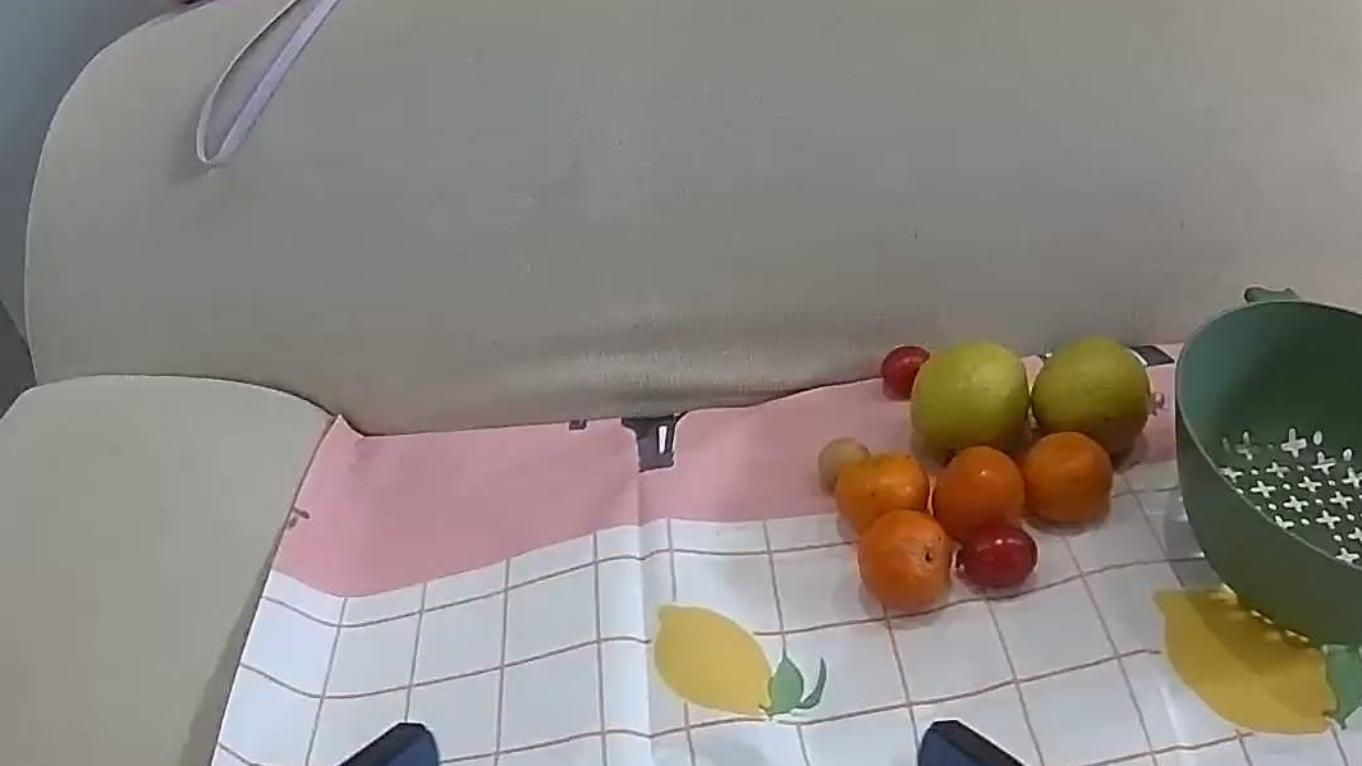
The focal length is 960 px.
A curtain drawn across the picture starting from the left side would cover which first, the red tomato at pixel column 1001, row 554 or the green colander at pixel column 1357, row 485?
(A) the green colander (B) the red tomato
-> (B) the red tomato
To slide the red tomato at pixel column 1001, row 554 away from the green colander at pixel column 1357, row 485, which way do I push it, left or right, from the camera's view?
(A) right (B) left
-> (B) left
